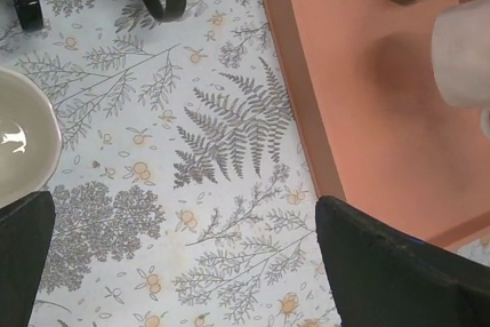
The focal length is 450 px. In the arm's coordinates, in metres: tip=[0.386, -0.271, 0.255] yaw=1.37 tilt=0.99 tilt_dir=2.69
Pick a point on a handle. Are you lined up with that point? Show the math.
Handle: pixel (27, 7)
Spot straight below the gripper: (87, 189)
Gap right in the picture ≈ -0.050 m
Gap up in the picture ≈ 0.116 m
Picture right, in the arm's axes = (cos(yaw), sin(yaw)) = (cos(1.37), sin(1.37)) = (0.199, 0.980)
Picture up, in the arm's axes = (-sin(yaw), cos(yaw)) = (-0.980, 0.199)
Move = gap right * picture right + gap up * picture up = -0.050 * (0.199, 0.980) + 0.116 * (-0.980, 0.199) = (-0.124, -0.026) m
New position = tip + move = (0.386, -0.271) + (-0.124, -0.026) = (0.262, -0.297) m
Distance to move = sqrt((-0.124)^2 + (-0.026)^2) = 0.127 m
Lined up (within 0.02 m)? 0.127 >= 0.02, so no
